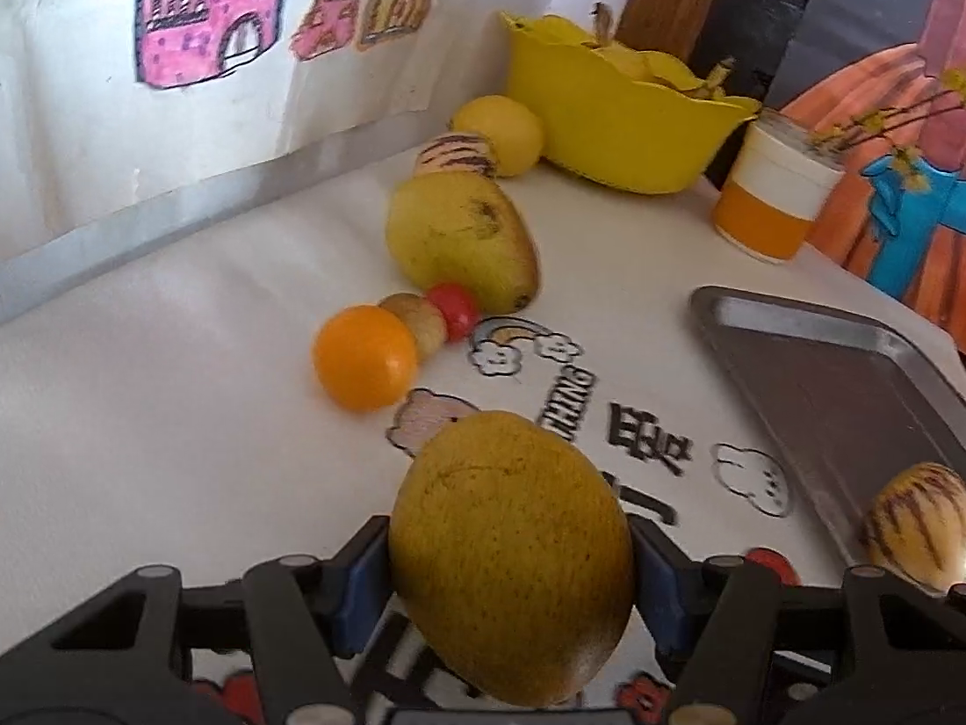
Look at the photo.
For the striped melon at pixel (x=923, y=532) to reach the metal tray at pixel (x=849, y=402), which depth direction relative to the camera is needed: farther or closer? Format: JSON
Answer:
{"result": "farther"}
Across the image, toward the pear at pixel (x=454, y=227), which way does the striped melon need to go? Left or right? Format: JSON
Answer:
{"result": "left"}
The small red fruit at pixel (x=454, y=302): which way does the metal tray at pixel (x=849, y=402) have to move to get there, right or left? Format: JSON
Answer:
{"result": "left"}
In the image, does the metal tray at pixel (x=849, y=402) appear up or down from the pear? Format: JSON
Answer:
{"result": "down"}
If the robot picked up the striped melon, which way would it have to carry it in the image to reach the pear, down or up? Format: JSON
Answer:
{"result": "up"}
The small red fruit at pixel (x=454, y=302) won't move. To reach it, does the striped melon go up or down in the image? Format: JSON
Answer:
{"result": "up"}
